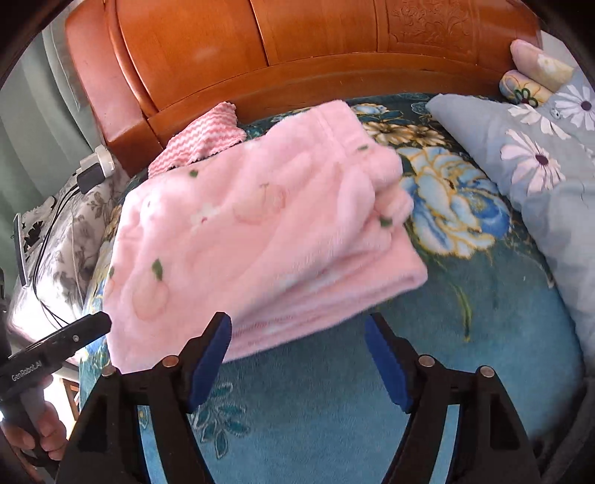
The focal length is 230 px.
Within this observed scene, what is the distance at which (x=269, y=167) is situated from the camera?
0.639 feet

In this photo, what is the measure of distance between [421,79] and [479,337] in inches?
24.23

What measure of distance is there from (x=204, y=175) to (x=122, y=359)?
196mm

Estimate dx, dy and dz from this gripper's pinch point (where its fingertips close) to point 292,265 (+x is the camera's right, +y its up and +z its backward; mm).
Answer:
(-3, 31, -1)

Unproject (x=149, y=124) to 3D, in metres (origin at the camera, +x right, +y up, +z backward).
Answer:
(-0.335, 0.299, -0.375)

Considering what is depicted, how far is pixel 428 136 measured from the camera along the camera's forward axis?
296 mm

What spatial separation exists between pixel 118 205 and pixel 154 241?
32.0 cm

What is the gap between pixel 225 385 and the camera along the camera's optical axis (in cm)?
16.9

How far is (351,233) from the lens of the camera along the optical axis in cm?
13.4

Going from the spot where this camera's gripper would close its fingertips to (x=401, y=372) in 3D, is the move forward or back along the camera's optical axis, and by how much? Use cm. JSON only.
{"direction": "back", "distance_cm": 6.5}

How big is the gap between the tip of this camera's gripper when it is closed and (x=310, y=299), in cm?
3.0

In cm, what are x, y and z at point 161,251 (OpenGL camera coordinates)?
(-11.5, 0.4, -17.1)

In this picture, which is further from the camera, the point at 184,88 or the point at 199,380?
the point at 184,88

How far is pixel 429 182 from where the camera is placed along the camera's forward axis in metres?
0.249

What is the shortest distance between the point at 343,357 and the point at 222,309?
103 mm

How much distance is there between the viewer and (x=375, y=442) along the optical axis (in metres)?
0.122

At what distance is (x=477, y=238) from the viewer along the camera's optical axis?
193mm

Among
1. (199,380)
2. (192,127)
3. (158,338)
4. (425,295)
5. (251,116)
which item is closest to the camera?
(199,380)

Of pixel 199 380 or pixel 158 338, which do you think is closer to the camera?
pixel 199 380

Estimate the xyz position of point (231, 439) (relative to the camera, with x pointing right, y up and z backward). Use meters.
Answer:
(-0.055, -0.155, -0.139)

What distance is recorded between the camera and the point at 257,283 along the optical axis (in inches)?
5.15

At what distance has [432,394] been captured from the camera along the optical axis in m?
0.051

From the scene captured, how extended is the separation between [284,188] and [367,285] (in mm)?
98

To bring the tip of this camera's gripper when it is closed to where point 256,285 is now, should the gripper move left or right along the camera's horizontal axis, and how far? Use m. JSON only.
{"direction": "left", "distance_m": 0.024}

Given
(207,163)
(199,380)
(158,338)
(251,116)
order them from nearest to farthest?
(199,380), (158,338), (207,163), (251,116)

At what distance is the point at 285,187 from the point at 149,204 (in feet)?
0.549

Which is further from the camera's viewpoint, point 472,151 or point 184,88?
point 184,88
